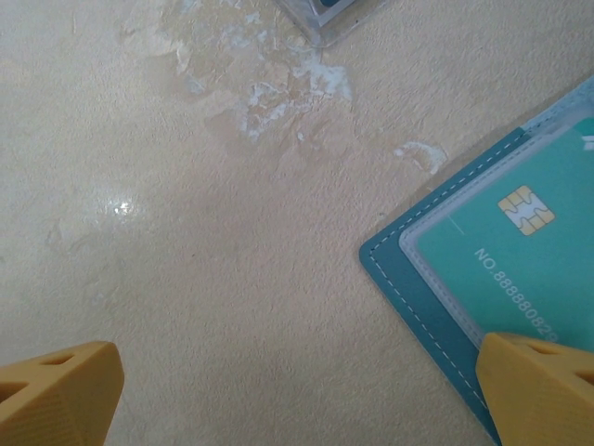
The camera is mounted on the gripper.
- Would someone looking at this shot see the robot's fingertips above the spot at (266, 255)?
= no
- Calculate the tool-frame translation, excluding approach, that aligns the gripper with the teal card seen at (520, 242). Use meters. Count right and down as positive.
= [+0.058, -0.026]
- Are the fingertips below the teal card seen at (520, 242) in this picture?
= yes
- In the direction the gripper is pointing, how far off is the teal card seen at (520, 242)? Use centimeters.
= 1.3
